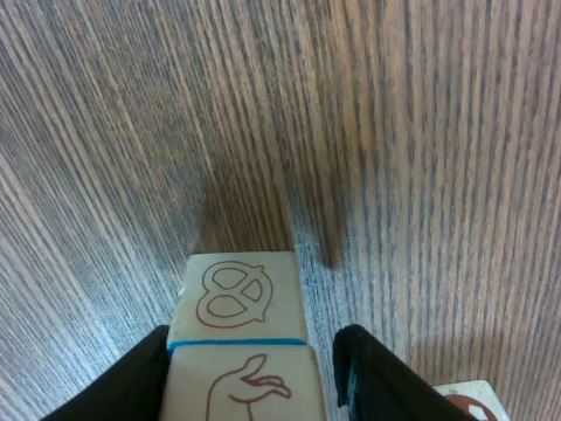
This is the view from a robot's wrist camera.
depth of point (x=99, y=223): 0.098 meters
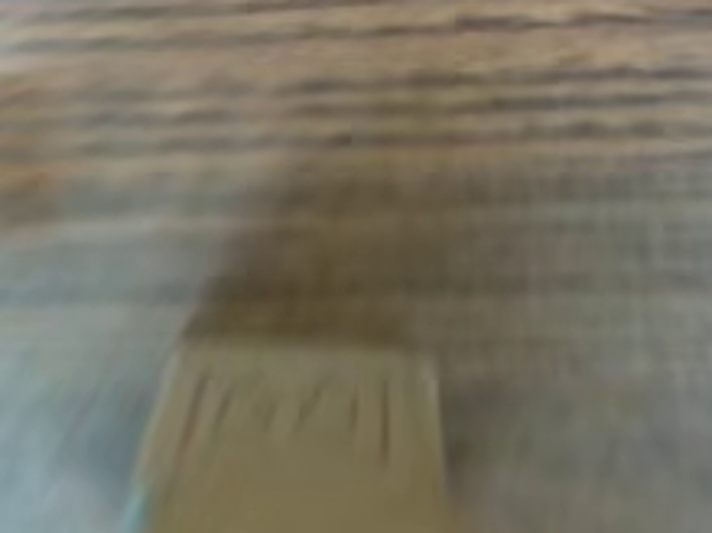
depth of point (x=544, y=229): 0.117 meters
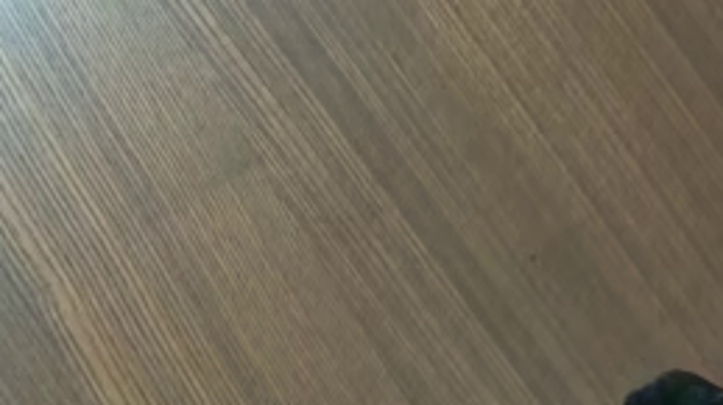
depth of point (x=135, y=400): 0.338 meters
